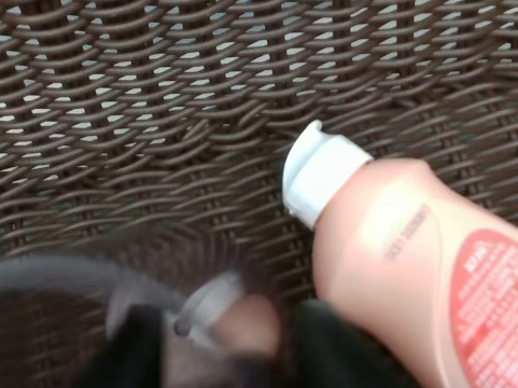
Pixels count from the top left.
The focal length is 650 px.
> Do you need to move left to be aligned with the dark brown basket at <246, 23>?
No
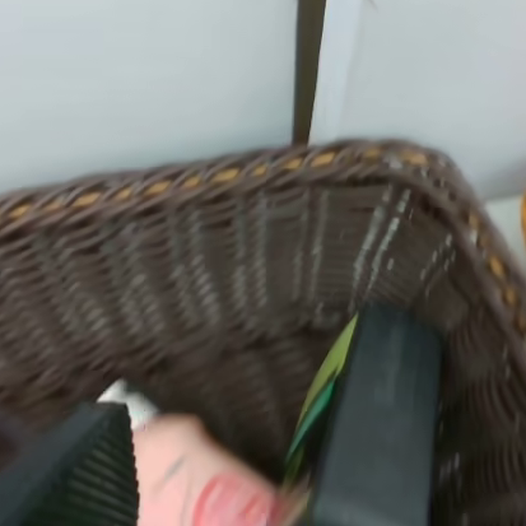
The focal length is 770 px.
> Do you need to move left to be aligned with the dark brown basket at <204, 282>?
Yes
